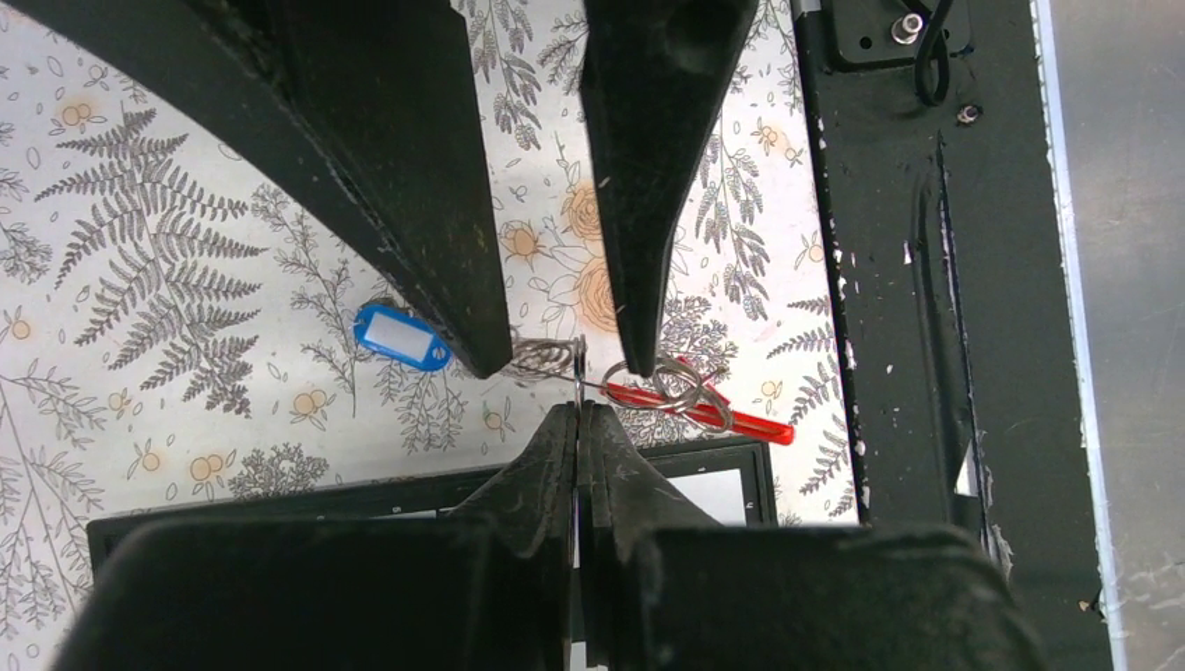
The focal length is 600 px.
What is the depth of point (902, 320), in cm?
30.9
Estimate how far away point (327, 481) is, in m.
0.297
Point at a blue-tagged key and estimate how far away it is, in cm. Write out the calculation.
Location: (393, 334)
Edge pixels: (356, 317), (449, 359)
Apparent size = √((449 − 356)² + (359 − 317)²) = 102 px
True size ≈ 4.9 cm
Distance = focal length × true size / apparent size = 600 × 4.9 / 102 = 28.8 cm
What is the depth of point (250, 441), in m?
0.295
